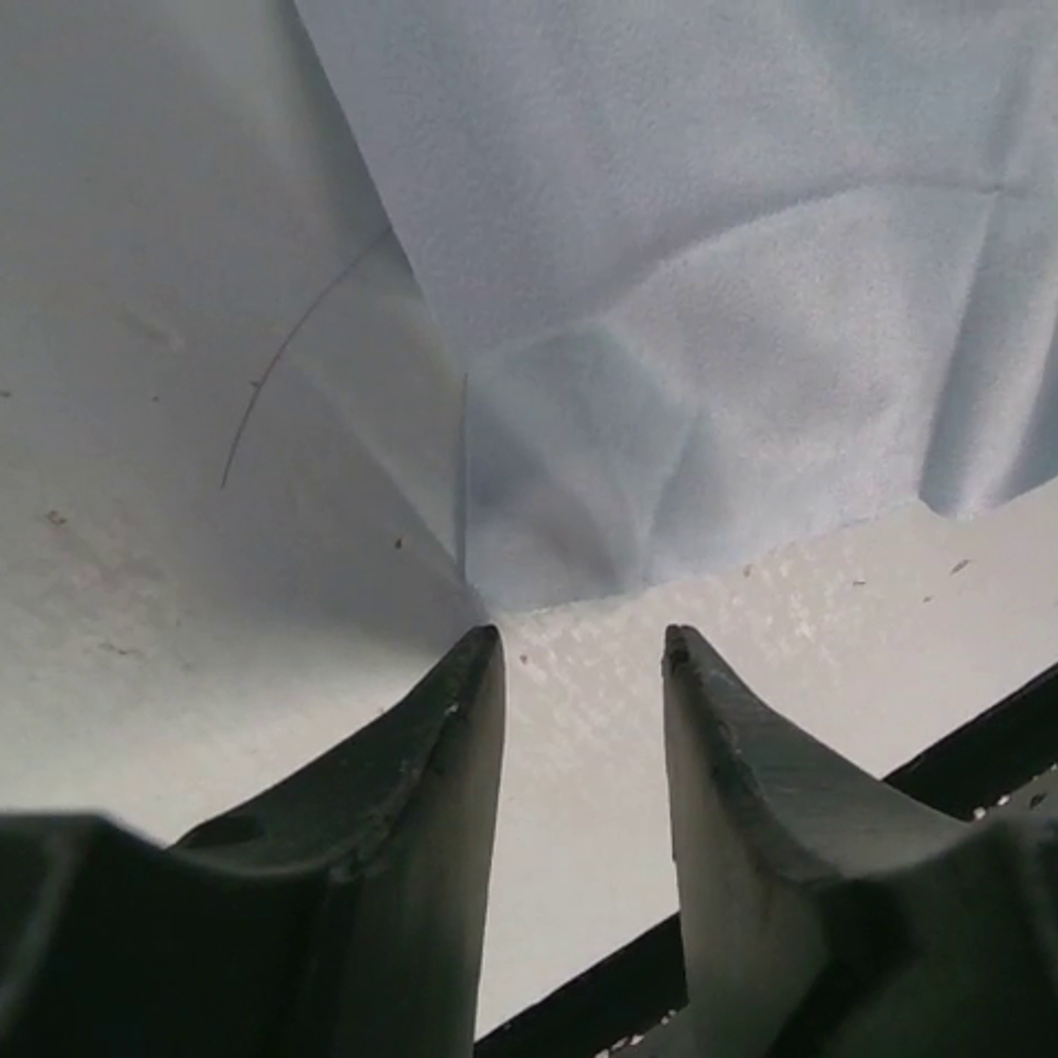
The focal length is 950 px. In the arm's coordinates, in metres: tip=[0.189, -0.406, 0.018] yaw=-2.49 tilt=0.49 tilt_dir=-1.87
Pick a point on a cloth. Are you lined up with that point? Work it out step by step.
Cloth: pixel (776, 214)
Spot straight below the gripper: (563, 617)
Error right in the picture ≈ 0.031 m
Error up in the picture ≈ 0.062 m
Picture right, in the arm's axes = (cos(yaw), sin(yaw)) = (cos(-2.49), sin(-2.49)) = (-0.795, -0.606)
Picture up, in the arm's axes = (-sin(yaw), cos(yaw)) = (0.606, -0.795)
Move = error right × picture right + error up × picture up = 0.031 × (-0.795, -0.606) + 0.062 × (0.606, -0.795) = (0.013, -0.068) m
Target = tip + move = (0.189, -0.406) + (0.013, -0.068) = (0.202, -0.474) m
Distance to move = √(0.013² + (-0.068)²) = 0.069 m
Lined up (within 0.02 m)? 0.069 ≥ 0.02, so no
